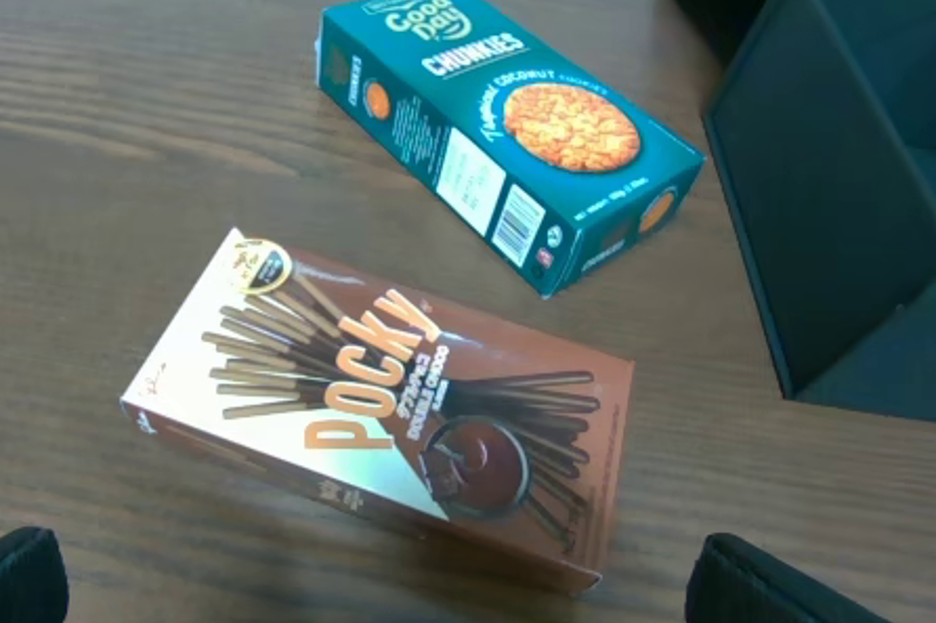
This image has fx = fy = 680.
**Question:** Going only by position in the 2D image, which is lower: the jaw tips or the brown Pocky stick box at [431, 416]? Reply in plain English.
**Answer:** The jaw tips are lower in the 2D image.

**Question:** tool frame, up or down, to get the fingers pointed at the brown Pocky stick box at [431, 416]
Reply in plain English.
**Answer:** For pointing at the brown Pocky stick box at [431, 416], the required vertical shift in the gripper frame is down.

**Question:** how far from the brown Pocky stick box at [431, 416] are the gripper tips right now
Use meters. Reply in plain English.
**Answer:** The brown Pocky stick box sits 0.11 m from the gripper's fingertips.

